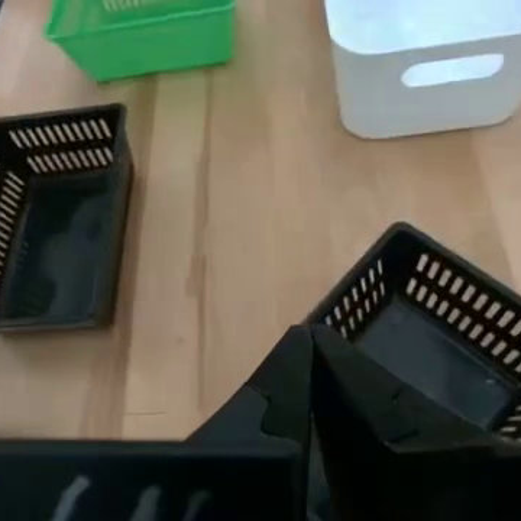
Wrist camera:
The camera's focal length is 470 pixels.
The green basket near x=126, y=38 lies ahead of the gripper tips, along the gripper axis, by 294 millimeters.
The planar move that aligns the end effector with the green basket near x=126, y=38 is 114 millimeters left and 91 millimeters up.
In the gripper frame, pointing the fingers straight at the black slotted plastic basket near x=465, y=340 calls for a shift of 98 millimeters right and 72 millimeters down.
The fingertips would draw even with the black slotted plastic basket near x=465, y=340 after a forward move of 125 millimeters.
